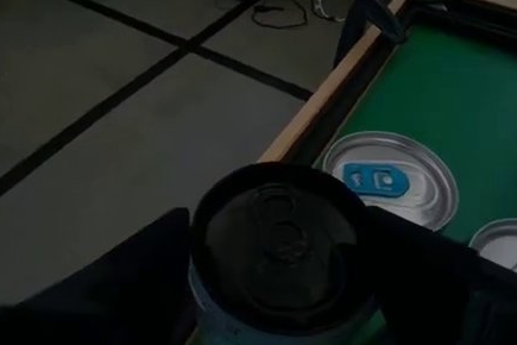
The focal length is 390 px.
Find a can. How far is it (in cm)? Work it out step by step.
Pixel: (388, 167)
Edges: (330, 148), (457, 198)
Apparent size = √((457 − 330)² + (198 − 148)²) = 136 px
Real size ≈ 5.2 cm
Distance = focal length × real size ÷ apparent size = 390 × 5.2 ÷ 136 = 14.9 cm
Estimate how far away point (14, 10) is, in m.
2.142
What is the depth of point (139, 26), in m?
2.039
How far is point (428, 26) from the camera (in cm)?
47.7
